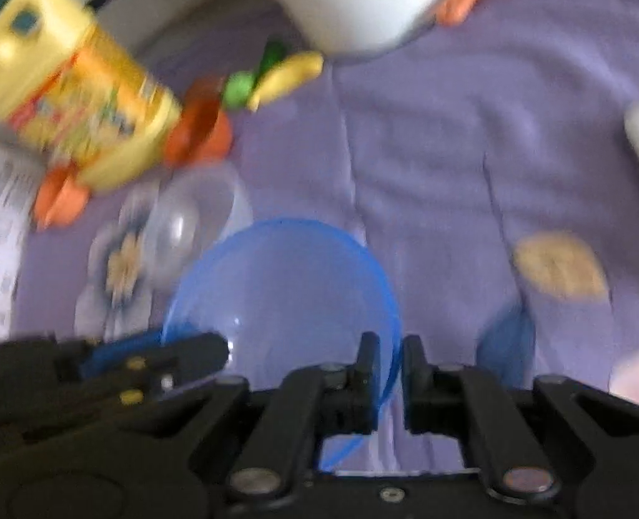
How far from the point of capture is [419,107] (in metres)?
0.300

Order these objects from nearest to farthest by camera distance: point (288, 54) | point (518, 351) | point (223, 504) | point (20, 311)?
1. point (223, 504)
2. point (518, 351)
3. point (288, 54)
4. point (20, 311)

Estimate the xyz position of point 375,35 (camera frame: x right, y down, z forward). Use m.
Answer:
(0.041, -0.181, 0.343)

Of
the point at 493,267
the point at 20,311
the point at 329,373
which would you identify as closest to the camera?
the point at 329,373

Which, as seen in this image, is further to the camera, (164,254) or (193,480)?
(164,254)

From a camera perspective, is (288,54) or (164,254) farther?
(288,54)

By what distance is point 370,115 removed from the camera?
1.055 feet

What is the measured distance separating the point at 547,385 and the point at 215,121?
37.0 centimetres

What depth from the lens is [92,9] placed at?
0.475 m

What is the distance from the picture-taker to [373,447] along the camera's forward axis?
0.721 feet

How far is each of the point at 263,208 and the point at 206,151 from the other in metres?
0.077

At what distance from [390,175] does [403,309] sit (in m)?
0.092

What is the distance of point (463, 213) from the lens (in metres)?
0.249

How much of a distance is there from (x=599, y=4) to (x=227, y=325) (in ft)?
1.074

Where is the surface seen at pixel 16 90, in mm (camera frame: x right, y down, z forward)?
(-294, -150, 349)

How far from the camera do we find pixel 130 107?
395 mm

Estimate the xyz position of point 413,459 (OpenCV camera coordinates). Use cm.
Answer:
(4.2, 9.7, 20.7)

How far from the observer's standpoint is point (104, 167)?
0.448m

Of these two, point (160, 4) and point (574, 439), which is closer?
point (574, 439)

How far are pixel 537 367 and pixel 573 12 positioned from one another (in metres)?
0.257

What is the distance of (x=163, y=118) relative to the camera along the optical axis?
0.427 meters

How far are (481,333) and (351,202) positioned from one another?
0.407ft

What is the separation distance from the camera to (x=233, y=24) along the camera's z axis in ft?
1.618
